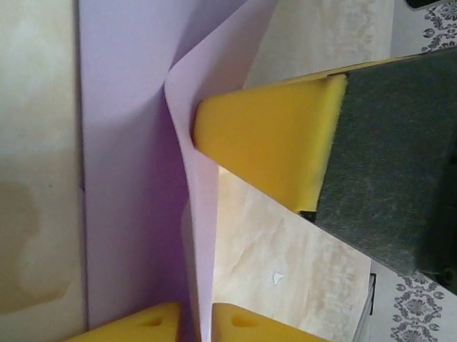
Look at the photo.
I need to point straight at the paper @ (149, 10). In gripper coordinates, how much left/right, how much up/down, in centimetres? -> It's 1.1 centimetres to the left and 7.1 centimetres up in the gripper's frame.
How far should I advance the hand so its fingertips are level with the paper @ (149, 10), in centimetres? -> Roughly 2.8 centimetres ahead of the tips.
